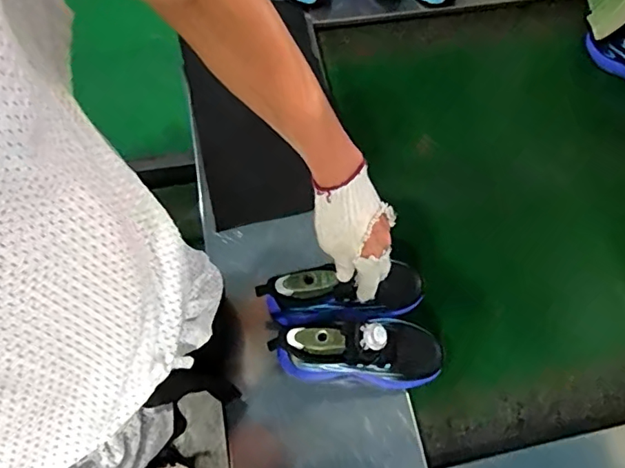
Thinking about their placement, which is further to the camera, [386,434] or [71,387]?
[386,434]

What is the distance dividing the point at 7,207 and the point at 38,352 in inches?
4.06

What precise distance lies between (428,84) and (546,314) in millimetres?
502

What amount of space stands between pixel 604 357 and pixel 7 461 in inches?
27.64

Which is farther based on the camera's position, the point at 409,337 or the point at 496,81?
the point at 496,81

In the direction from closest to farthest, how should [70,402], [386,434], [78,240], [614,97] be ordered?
[78,240] → [70,402] → [386,434] → [614,97]

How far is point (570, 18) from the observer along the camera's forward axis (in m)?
0.950

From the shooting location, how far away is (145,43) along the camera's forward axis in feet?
4.142

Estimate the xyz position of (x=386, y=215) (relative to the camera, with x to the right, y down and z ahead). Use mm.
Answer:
(86, -21, 577)

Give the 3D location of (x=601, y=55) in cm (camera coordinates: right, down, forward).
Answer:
(53.3, -32.9, 90.1)

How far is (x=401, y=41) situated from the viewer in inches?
38.92

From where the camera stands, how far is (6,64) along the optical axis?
9.95 inches

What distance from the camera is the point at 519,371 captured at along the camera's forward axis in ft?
2.278

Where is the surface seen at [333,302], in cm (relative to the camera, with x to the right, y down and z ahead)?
(2.7, 8.5, 63.8)

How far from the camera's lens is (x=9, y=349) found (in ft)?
1.041

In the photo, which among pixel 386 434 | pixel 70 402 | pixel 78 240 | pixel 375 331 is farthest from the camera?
pixel 386 434

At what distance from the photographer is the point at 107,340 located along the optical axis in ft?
1.253

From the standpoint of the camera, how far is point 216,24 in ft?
1.366

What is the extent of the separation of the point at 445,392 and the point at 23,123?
0.590m

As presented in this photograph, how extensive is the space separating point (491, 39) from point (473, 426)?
712 mm

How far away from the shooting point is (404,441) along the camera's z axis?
65.1 centimetres

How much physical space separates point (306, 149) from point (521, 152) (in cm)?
60.2

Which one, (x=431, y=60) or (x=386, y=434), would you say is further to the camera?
(x=431, y=60)
